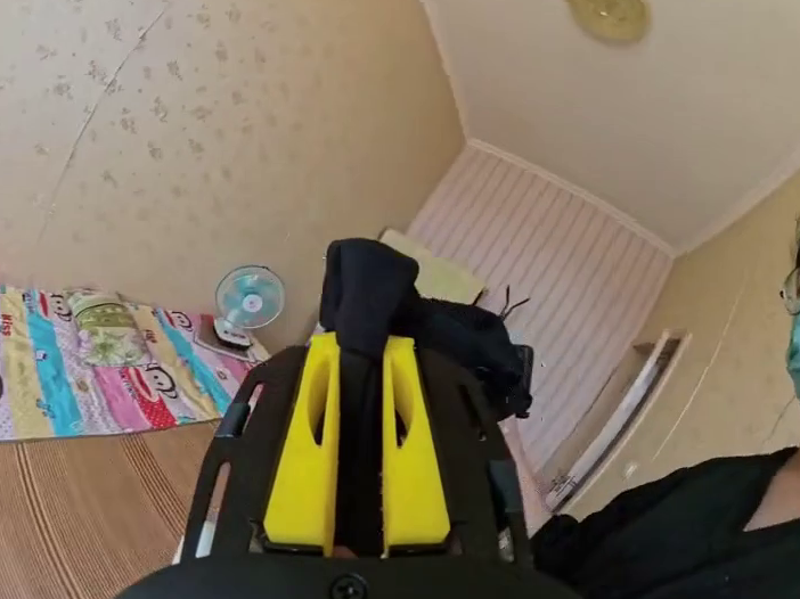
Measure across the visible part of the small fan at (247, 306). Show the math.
Real size ~ 37.5 cm
Endpoints: (221, 282), (266, 324)
Size in the image = sqrt((266 - 221)**2 + (324 - 282)**2) = 62 px
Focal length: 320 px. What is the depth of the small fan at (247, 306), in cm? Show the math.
Depth = focal length * real size / size in the image = 320 * 37.5 / 62 = 193.5 cm
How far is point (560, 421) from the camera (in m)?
2.89
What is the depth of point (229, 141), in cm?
148.5
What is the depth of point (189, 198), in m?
1.50
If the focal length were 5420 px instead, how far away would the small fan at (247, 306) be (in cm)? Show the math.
Depth = focal length * real size / size in the image = 5420 * 37.5 / 62 = 3278.2 cm
